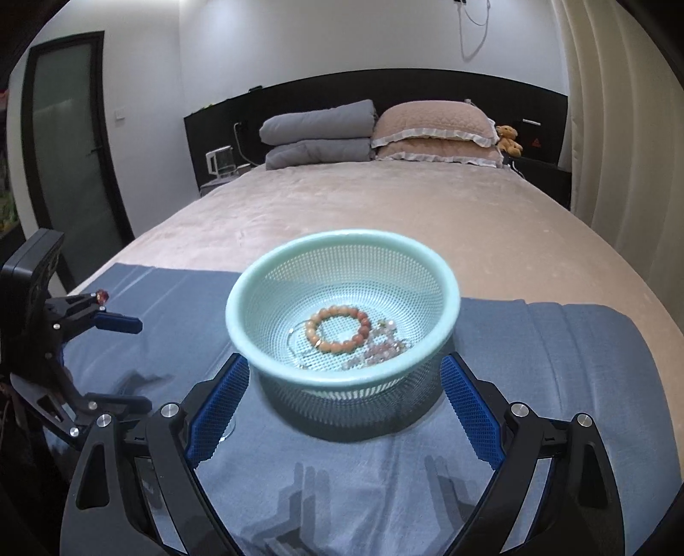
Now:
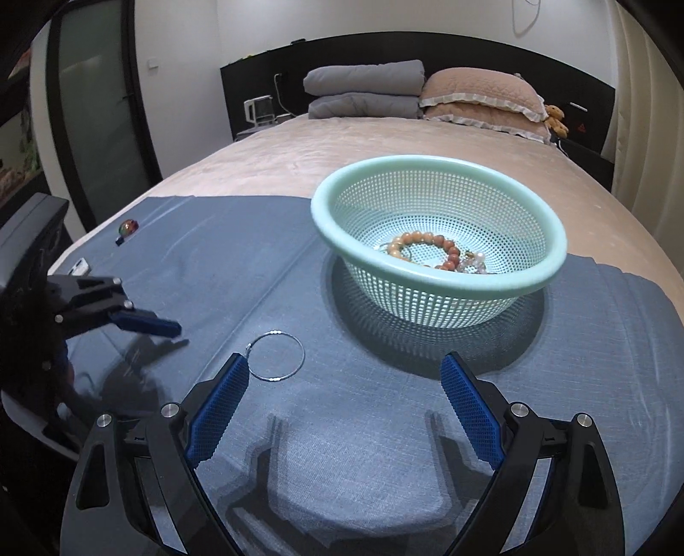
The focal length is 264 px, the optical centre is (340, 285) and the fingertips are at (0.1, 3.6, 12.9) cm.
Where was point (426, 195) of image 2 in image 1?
[344, 267]
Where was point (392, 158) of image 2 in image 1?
[310, 237]
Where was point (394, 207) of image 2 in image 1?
[315, 281]
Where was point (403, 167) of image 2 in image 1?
[318, 246]
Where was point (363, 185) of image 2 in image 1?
[279, 271]
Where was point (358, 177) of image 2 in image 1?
[273, 265]
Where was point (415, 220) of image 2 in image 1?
[336, 291]
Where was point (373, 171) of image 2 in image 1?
[290, 255]
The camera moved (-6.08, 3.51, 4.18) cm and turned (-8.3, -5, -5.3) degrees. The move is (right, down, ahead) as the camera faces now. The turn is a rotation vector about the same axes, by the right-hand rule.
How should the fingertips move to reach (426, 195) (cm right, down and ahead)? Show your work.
In image 1: (344, 267)
Lens distortion: too large to triangulate
Estimated depth: about 27.3 cm
Right of the camera: about 9.7 cm
Down from the camera: about -10.1 cm
From the fingertips = (right, down, depth) - fingertips = (9.7, -10.1, 27.3) - (0.1, 3.6, 12.9) = (9.6, -13.7, 14.4) cm
Between the fingers? no
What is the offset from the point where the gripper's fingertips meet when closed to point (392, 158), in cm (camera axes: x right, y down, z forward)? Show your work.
In image 1: (310, 237)
Lens distortion: too large to triangulate
Estimated depth: about 25.5 cm
Right of the camera: about 5.5 cm
Down from the camera: about -13.6 cm
From the fingertips = (right, down, depth) - fingertips = (5.5, -13.6, 25.5) - (0.1, 3.6, 12.9) = (5.4, -17.2, 12.6) cm
Between the fingers? no
